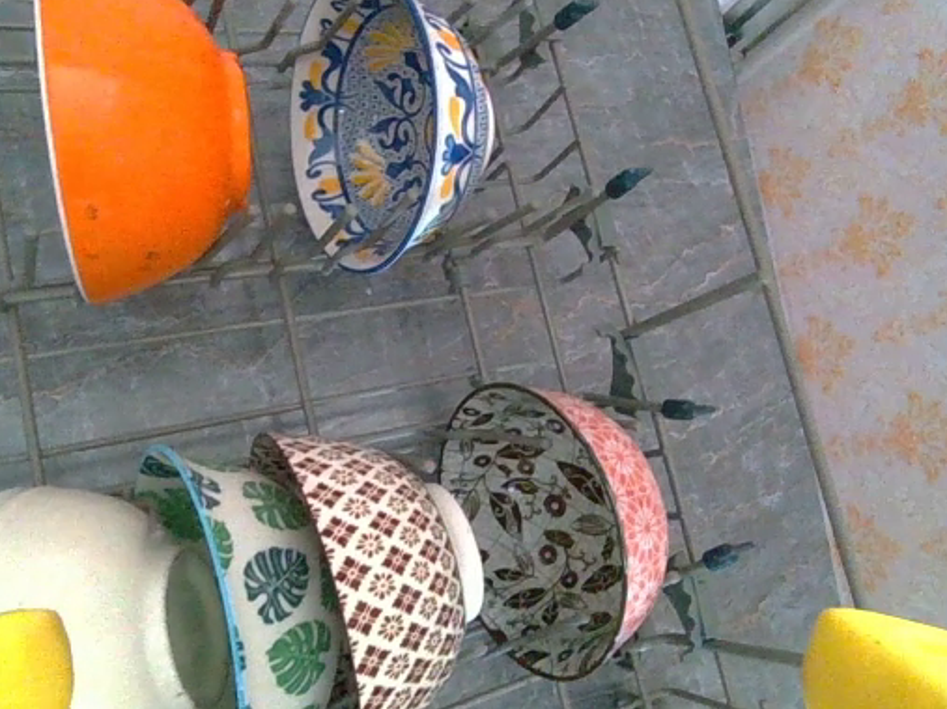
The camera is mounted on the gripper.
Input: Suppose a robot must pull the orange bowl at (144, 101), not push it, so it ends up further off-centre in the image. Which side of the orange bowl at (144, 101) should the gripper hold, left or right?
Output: left
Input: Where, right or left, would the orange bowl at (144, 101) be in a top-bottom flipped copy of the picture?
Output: left
